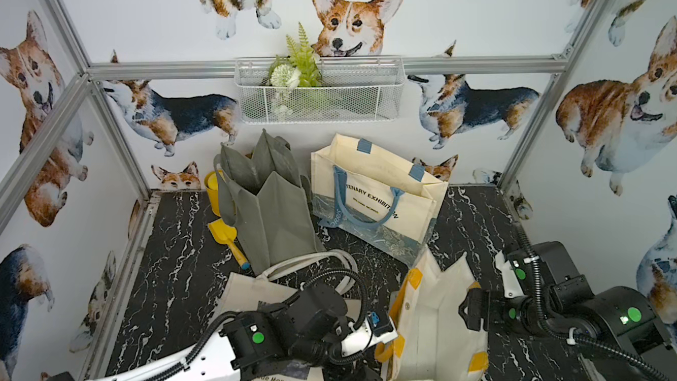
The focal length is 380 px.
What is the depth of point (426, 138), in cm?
114.6
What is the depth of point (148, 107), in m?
1.04
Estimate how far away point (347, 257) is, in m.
1.06
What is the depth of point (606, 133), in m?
0.86
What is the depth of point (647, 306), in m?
0.42
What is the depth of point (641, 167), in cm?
78.3
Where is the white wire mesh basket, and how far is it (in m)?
(351, 89), 0.860 m
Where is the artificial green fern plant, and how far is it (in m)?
(299, 68), 0.834 m
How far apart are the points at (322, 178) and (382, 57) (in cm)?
33.7
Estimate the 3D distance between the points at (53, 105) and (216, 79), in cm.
36.1
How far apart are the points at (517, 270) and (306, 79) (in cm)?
58.6
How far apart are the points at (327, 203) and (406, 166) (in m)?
0.25
